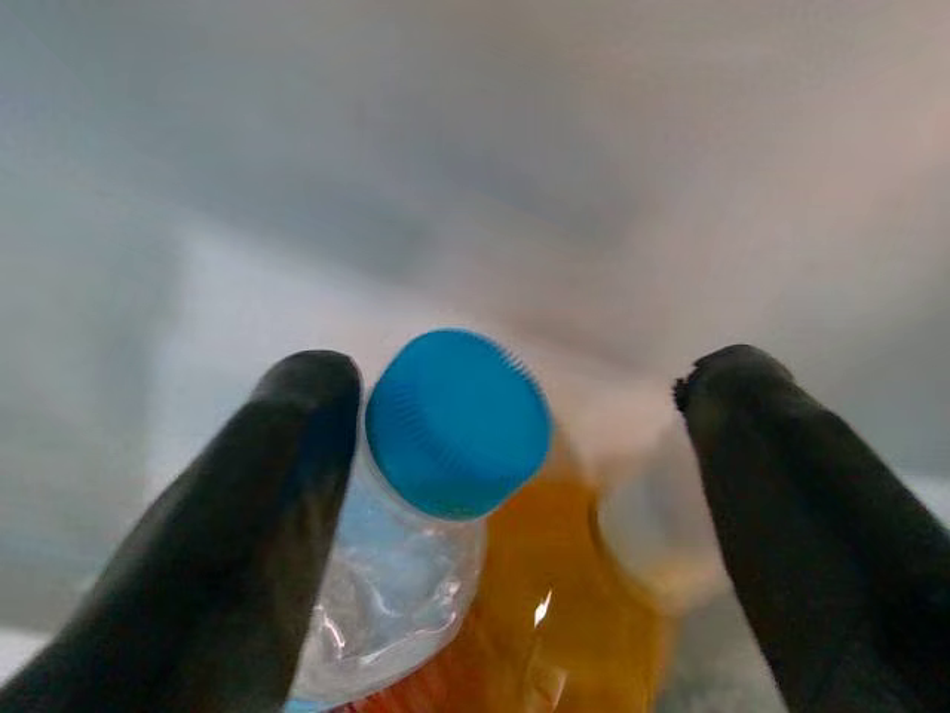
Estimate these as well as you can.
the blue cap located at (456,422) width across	3.0 cm
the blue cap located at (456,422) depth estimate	9.2 cm
